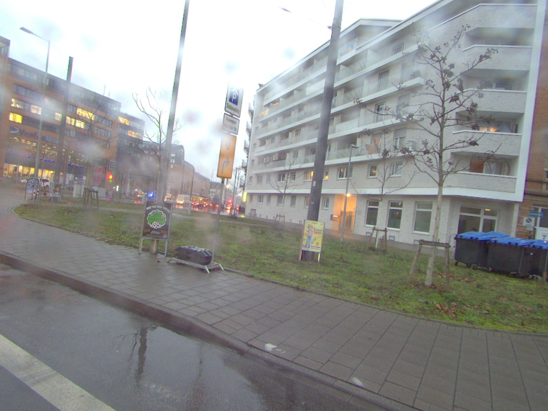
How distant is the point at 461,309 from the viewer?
6.60 m

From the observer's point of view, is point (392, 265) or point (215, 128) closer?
point (215, 128)

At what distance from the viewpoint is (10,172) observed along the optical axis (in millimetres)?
75713

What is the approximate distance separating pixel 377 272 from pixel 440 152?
3640 millimetres

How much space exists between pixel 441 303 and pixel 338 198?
3093 centimetres

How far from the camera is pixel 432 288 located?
802 cm

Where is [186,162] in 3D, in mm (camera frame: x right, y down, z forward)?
(-1833, -859, 7001)

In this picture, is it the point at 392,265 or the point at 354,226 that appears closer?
the point at 392,265

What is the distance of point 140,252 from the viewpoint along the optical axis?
26.1ft

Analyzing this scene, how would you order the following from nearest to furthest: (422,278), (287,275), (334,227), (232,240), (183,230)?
1. (287,275)
2. (422,278)
3. (232,240)
4. (183,230)
5. (334,227)

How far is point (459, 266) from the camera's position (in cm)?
1469

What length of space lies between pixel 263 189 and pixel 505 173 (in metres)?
33.2

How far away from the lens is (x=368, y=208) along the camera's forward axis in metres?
32.6

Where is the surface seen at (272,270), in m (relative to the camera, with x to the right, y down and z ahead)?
(-0.05, 1.51, 8.13)

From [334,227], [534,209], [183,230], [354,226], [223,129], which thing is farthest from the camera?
[334,227]

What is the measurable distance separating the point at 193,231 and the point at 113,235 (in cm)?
510

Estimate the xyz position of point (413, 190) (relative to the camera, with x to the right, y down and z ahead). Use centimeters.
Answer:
(1093, -112, 2728)

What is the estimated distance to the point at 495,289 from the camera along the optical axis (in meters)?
9.67

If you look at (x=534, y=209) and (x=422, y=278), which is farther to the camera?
(x=534, y=209)

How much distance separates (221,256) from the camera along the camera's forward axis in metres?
9.27

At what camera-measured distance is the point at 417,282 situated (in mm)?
8530

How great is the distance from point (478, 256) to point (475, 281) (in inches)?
158

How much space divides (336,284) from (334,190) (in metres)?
29.5
